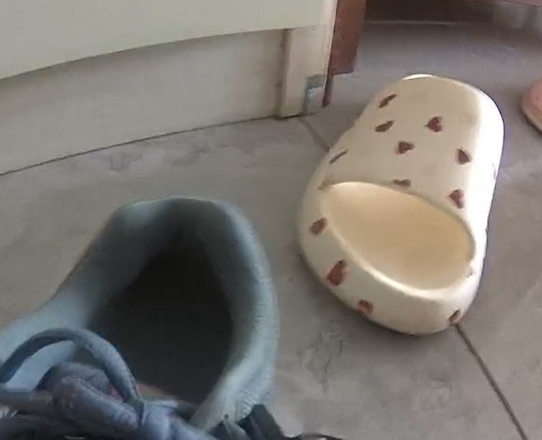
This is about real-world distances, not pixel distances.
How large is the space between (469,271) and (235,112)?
205 millimetres

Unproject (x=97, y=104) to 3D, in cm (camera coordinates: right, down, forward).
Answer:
(-11.1, -7.9, 31.7)

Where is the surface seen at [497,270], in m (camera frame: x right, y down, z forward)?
(0.142, 0.027, 0.295)

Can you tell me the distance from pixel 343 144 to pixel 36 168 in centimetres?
20.5

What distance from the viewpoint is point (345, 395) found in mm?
226

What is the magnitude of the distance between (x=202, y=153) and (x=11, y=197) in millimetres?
132

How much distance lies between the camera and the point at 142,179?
32.3 centimetres

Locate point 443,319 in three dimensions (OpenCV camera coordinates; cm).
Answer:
(8.5, 4.6, 23.7)

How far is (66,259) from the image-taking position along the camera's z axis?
0.886ft

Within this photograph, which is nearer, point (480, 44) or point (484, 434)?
point (484, 434)

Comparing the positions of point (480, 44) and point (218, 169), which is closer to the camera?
point (218, 169)

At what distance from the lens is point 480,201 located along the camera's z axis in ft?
0.831

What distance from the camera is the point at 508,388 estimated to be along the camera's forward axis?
0.774ft

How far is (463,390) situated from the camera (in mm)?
233

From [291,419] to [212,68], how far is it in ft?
0.757

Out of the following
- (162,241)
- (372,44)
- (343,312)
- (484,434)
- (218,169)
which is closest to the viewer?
(162,241)

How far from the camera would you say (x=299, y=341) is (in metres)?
0.245

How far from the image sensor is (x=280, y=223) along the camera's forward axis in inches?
11.99

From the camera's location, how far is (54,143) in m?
0.322

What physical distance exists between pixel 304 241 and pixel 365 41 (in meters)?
0.323

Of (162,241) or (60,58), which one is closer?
(162,241)

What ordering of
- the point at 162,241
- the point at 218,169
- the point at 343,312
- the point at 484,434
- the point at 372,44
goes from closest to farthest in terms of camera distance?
the point at 162,241
the point at 484,434
the point at 343,312
the point at 218,169
the point at 372,44

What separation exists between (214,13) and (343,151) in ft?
0.366
